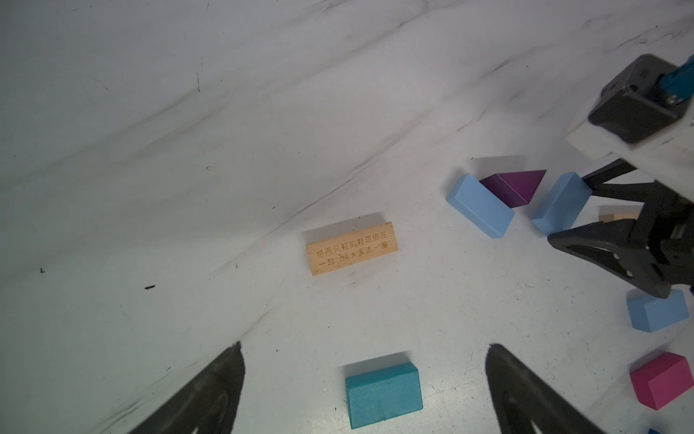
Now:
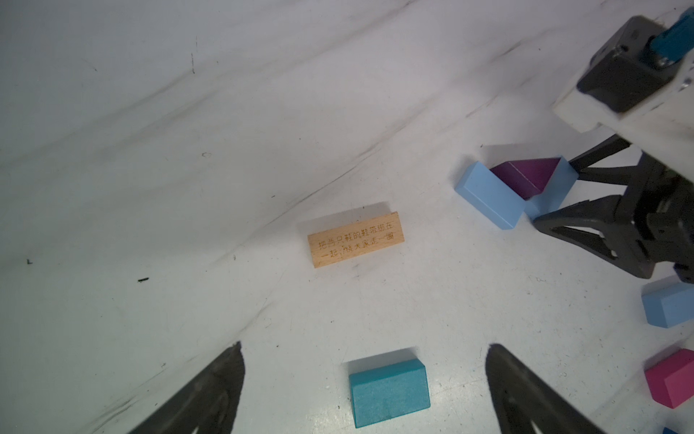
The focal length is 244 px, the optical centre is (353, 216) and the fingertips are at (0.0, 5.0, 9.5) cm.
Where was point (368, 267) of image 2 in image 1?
[364, 274]
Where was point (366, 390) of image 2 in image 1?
[361, 393]
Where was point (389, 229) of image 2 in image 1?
[383, 238]
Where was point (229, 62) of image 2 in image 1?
[233, 80]
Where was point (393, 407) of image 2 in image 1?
[387, 408]
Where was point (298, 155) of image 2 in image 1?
[297, 168]
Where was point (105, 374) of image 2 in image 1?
[113, 377]
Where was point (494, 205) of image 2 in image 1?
[483, 215]
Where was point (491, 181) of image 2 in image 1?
[480, 192]
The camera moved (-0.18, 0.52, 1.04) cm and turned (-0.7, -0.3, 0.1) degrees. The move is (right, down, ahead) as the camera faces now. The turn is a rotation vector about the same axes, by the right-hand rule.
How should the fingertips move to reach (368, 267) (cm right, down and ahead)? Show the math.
Same point in image 1: (364, 274)
Lens distortion: small
With the camera's turn undone = (364, 274) rotated by (0.7, 0.3, -0.1) degrees = (365, 271)
Shift in y = 271 - 267 = 4 px, too small to triangulate
Estimated depth ≈ 20.2 cm
Right of the camera ≈ 1.2 cm
Down from the camera ≈ 4.0 cm
From the fingertips = (right, down, depth) - fingertips = (1.2, 4.0, 20.2) - (0.0, 5.0, 9.5) = (1.2, -1.0, 10.7) cm
If I closed now, would that point be between the fingertips? no
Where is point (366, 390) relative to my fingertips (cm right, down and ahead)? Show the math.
Same point in image 1: (361, 393)
Lens distortion: small
With the camera's turn undone = (361, 393) rotated by (0.7, 0.3, -0.1) degrees = (363, 389)
Shift in x = 363 - 366 = -3 px, too small to triangulate
Estimated depth ≈ 18.0 cm
Right of the camera ≈ 0.9 cm
Down from the camera ≈ 12.1 cm
From the fingertips = (right, down, depth) - fingertips = (0.9, 12.1, 18.0) - (0.0, 5.0, 9.5) = (0.9, 7.1, 8.5) cm
If I closed now, would that point be between the fingertips? no
